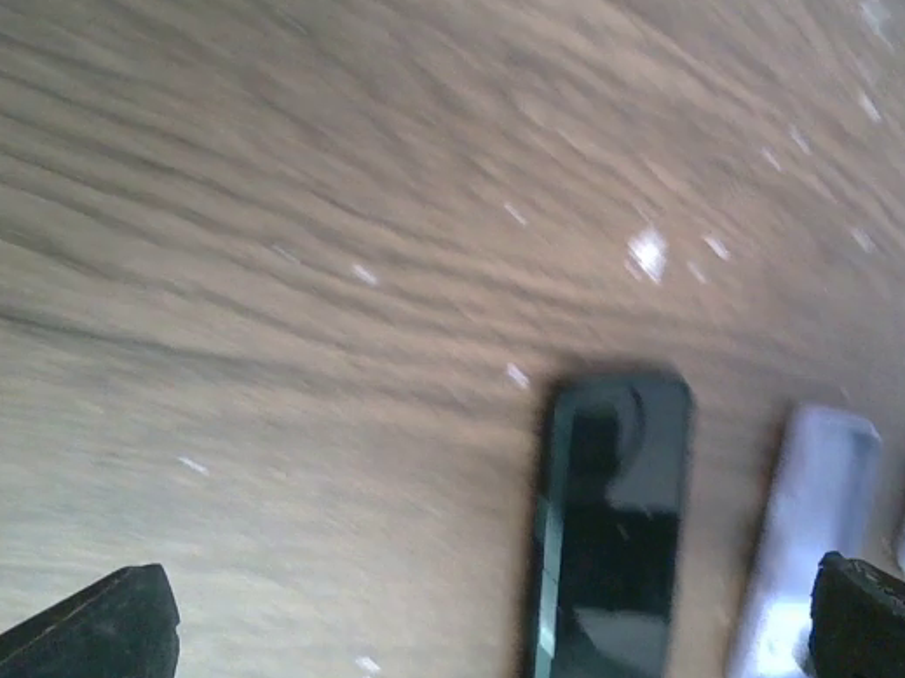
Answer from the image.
how far do the fingers have to go forward to get to the dark phone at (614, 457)
Tell me briefly.

The dark phone: 0.149 m.

Is the arm lined up on the dark phone, give or take 0.04 m? (yes/no)

No

